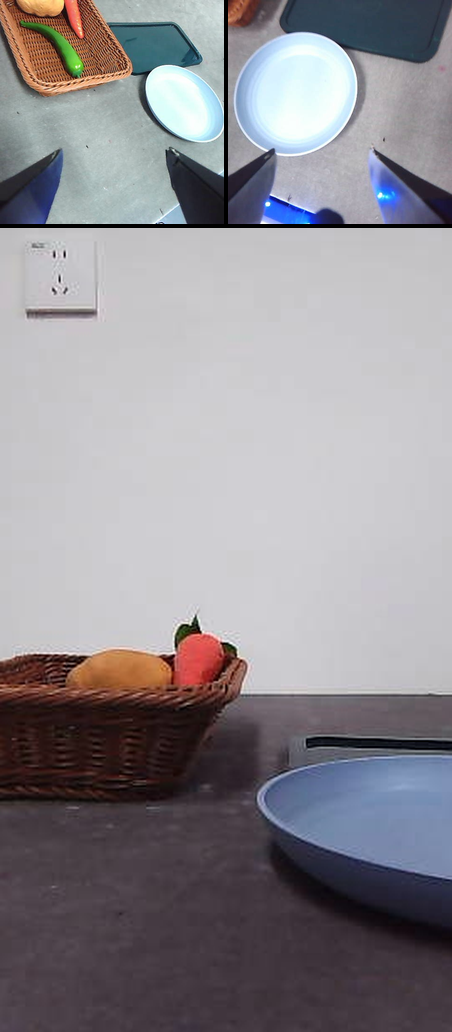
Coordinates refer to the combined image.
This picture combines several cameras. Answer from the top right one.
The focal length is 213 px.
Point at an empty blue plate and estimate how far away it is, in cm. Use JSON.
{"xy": [295, 92], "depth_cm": 35.9}
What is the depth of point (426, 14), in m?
0.334
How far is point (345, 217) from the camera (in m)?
0.297
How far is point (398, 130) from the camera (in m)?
0.307
